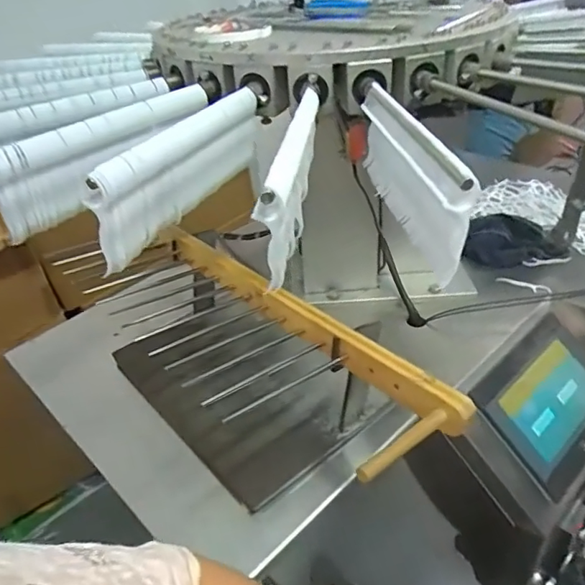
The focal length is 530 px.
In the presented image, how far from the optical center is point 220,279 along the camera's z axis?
0.60m

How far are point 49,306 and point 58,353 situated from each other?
832 mm

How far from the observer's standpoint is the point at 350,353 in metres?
0.47

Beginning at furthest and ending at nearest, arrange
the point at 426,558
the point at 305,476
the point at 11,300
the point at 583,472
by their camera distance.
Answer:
1. the point at 11,300
2. the point at 426,558
3. the point at 583,472
4. the point at 305,476

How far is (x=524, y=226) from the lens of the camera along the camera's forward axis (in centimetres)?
82.5

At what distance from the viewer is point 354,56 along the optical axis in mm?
469

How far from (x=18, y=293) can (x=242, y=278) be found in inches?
42.34

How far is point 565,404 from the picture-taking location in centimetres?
63.4

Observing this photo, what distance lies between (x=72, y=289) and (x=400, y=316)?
1.06 m

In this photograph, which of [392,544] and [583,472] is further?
[392,544]

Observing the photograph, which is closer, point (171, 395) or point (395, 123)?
point (395, 123)

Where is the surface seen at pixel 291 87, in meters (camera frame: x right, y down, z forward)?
(-0.001, -0.190, 0.490)

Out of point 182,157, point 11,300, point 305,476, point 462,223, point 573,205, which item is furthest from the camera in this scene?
point 11,300

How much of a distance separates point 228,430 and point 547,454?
35.7 cm

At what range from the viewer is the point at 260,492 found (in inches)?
19.59

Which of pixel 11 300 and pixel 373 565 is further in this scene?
pixel 11 300

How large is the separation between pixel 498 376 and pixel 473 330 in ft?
0.26

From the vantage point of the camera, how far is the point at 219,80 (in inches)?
20.43

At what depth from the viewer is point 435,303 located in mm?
719

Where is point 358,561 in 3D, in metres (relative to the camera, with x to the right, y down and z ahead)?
(0.120, 0.487, 0.959)

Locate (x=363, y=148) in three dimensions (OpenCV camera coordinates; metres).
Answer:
(0.069, -0.140, 0.517)

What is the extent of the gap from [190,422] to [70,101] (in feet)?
1.15

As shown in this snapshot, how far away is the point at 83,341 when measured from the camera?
0.72m
